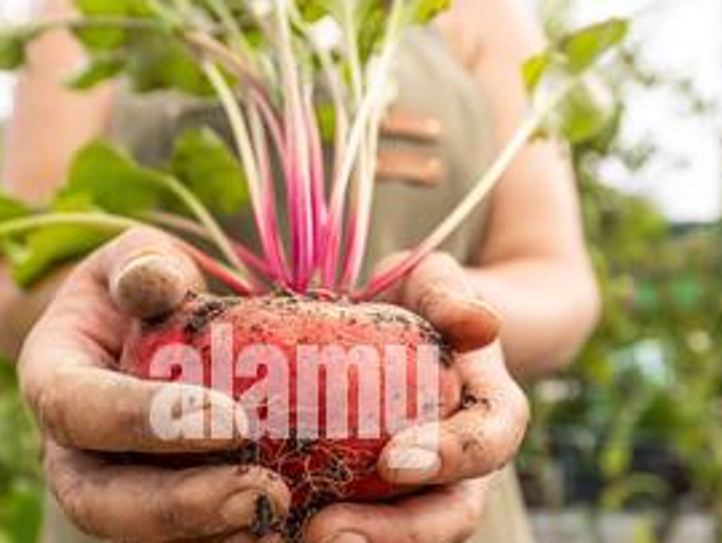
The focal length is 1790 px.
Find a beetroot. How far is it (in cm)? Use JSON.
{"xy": [308, 381], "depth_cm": 57.7}
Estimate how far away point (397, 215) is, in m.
0.780
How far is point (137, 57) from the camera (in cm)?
71.3
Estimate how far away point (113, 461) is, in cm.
56.3
